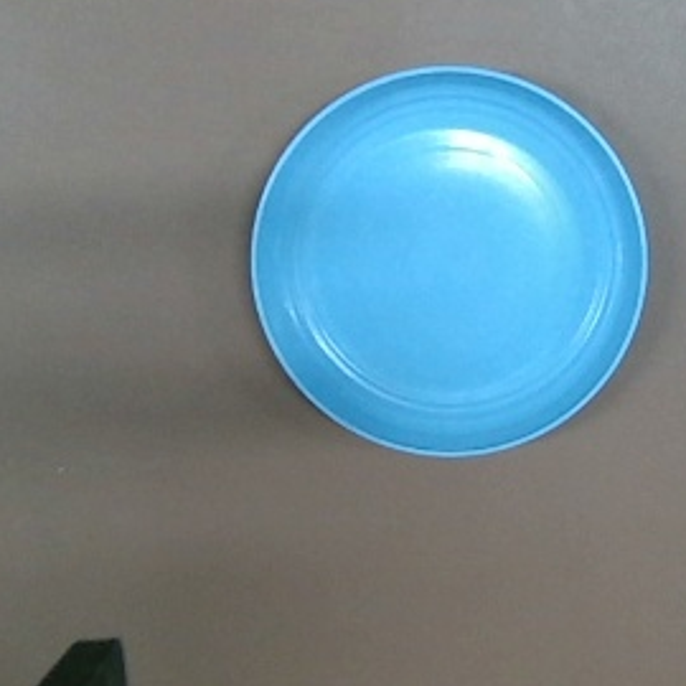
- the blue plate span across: 0.200 m
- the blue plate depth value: 0.508 m
